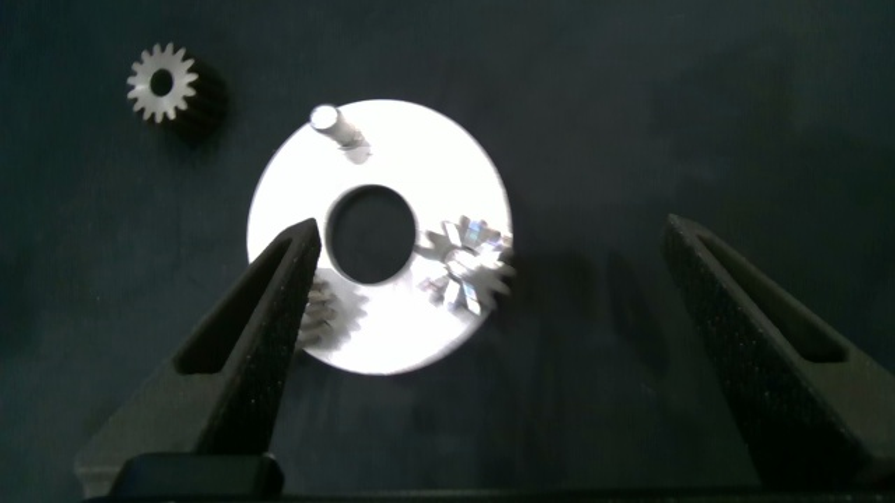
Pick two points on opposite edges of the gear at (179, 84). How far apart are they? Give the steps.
Physical span ≈ 4.0 cm
Edge pixels: (163, 125), (191, 57)
Span in pixels = √((191 - 163)² + (125 - 57)²) = 74 px
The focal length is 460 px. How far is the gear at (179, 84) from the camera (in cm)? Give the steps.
Distance = focal length · physical span / span in pixels = 460 · 4.0 / 74 = 24.9 cm
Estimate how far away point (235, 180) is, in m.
0.253
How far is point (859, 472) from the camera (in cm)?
6.4
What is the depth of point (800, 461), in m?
0.076
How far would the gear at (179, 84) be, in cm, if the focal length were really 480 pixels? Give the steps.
Distance = focal length · physical span / span in pixels = 480 · 4.0 / 74 = 25.9 cm
